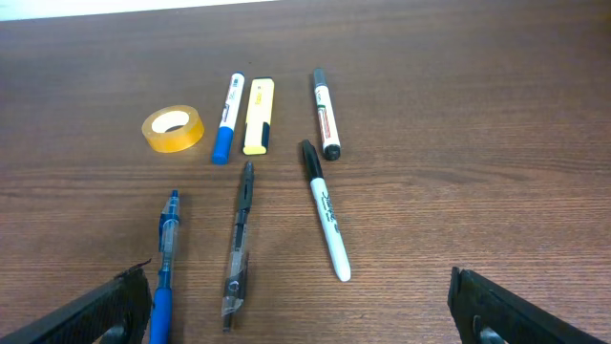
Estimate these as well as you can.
Prompt: If the black cap at (310, 158) were shoved straight away from the yellow tape roll, which way would it slide in the camera's view, left or right?
Response: right

Prompt: If some code reports x(the yellow tape roll) > x(the black cap at (310, 158)) for this photo, which way across the image, right or left, does its x-axis run?
Response: left

